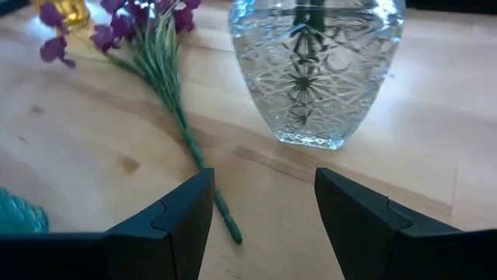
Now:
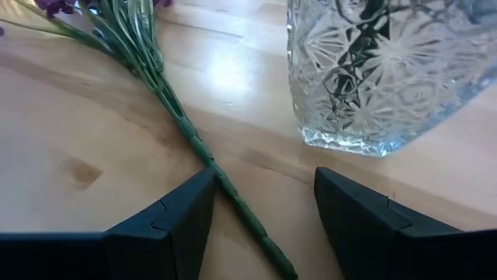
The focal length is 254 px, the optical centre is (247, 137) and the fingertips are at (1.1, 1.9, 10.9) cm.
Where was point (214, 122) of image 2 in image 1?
[217, 126]
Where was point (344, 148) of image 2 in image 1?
[306, 143]
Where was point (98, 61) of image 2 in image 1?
[137, 84]
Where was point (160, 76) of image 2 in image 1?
[174, 97]
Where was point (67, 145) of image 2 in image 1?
[118, 147]
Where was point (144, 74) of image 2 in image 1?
[162, 96]
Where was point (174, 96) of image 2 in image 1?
[182, 112]
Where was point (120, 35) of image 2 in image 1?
[149, 66]
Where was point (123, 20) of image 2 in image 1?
[151, 54]
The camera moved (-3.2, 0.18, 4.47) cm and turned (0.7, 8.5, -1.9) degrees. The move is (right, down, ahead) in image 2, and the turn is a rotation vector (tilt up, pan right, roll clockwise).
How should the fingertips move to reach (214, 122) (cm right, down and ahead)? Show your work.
Same point in image 1: (217, 126)
Lens distortion: small
Corrected for the turn = (217, 126) rotated by (-0.7, -8.5, 1.9) degrees = (178, 127)
Disparity in x = 178 - 214 = -36 px
Pixels from centre = 178 - 247 = -69 px
Depth = (focal length × move right - pixels from centre × move ahead) / disparity = (254 × (-3.2) - (-69) × 4.47) / (-36) = (-812.8 - (-308.43)) / (-36) = -504.37 / (-36) = 14.0 cm
Right of the camera = (x - centre x) × depth / focal length = (214 - 247) × 14.0 / 254 = -1.8 cm
Down from the camera = (y - centre y) × depth / focal length = (122 - 137) × 14.0 / 254 = -0.8 cm
From the fingertips = (right, down, depth) - fingertips = (-1.8, -0.8, 14.0) - (1.1, 1.9, 10.9) = (-2.9, -2.7, 3.1) cm
Between the fingers? no
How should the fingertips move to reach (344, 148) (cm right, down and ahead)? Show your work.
Same point in image 1: (306, 143)
Lens distortion: small
Corrected for the turn = (306, 143) rotated by (-0.7, -8.5, 1.9) degrees = (267, 147)
Disparity in x = 267 - 344 = -77 px
Pixels from centre = 267 - 247 = 20 px
Depth = (focal length × move right - pixels from centre × move ahead) / disparity = (254 × (-3.2) - 20 × 4.47) / (-77) = (-812.8 - 89.4) / (-77) = -902.2 / (-77) = 11.7 cm
Right of the camera = (x - centre x) × depth / focal length = (344 - 247) × 11.7 / 254 = 4.5 cm
Down from the camera = (y - centre y) × depth / focal length = (148 - 137) × 11.7 / 254 = 0.5 cm
From the fingertips = (right, down, depth) - fingertips = (4.5, 0.5, 11.7) - (1.1, 1.9, 10.9) = (3.4, -1.4, 0.8) cm
Between the fingers? maybe
